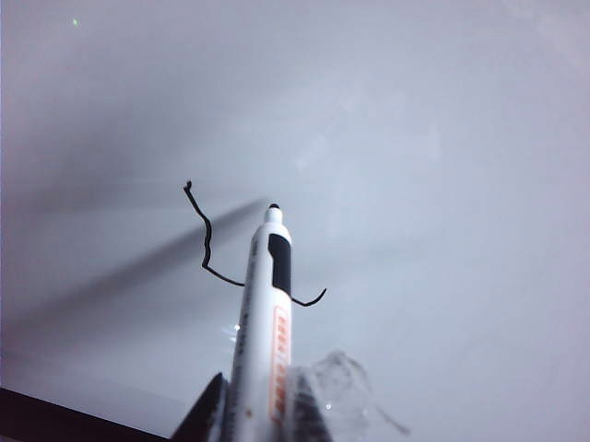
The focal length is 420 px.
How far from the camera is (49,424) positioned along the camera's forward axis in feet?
1.278

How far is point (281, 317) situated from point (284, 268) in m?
0.023

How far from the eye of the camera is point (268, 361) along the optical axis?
0.340ft

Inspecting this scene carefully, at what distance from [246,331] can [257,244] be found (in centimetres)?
4.1

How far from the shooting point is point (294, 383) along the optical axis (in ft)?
0.313

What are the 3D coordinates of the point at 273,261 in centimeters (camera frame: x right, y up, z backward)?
(-0.9, -1.4, -13.9)

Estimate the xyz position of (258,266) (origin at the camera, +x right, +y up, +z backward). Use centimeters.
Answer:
(-1.4, -1.5, -13.6)

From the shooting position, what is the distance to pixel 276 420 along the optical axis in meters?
0.090

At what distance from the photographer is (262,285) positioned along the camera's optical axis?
0.418ft

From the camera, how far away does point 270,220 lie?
0.546ft

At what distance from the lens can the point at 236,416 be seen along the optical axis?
8.8 centimetres

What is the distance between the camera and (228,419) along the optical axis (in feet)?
0.279

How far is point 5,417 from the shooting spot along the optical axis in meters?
0.384

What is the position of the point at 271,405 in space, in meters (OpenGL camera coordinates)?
(-0.006, -0.041, -0.092)
